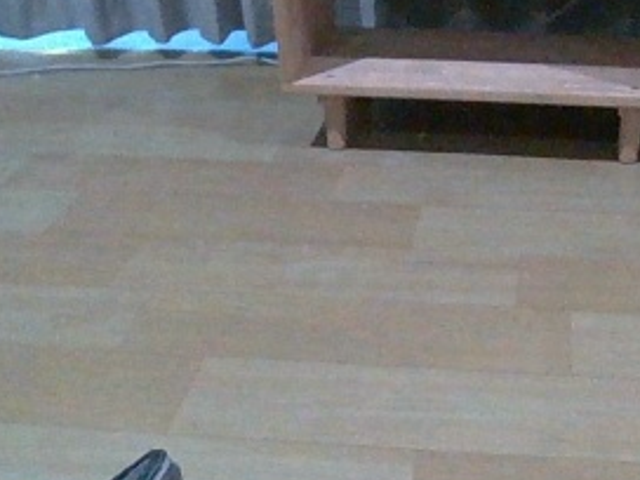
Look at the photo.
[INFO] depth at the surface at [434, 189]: 1.35 m
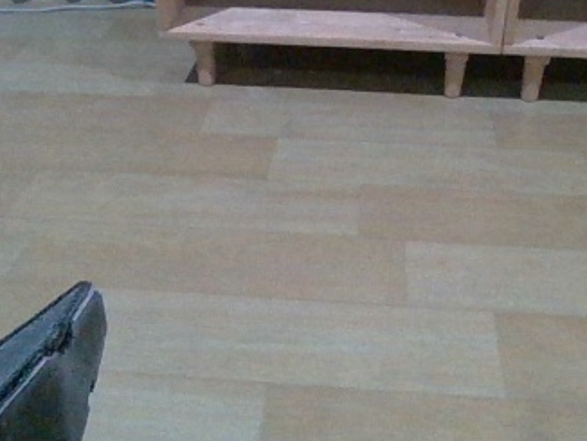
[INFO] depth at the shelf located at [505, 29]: 1.27 m
